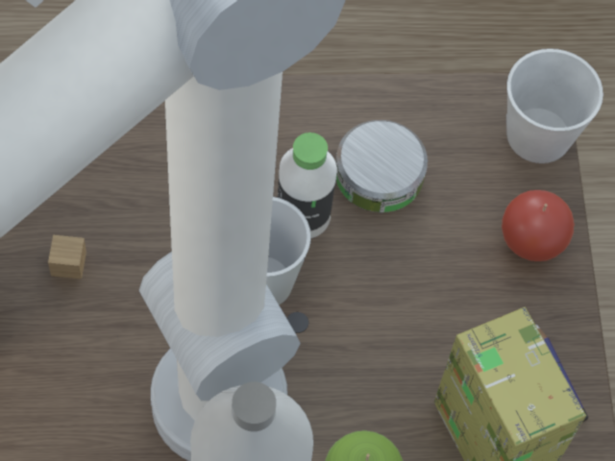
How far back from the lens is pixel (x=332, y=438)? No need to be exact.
1.4 meters
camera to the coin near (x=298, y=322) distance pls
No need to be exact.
1.4 meters
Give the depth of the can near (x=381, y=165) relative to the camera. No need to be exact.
1.5 meters
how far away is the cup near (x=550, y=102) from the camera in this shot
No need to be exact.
1.5 meters
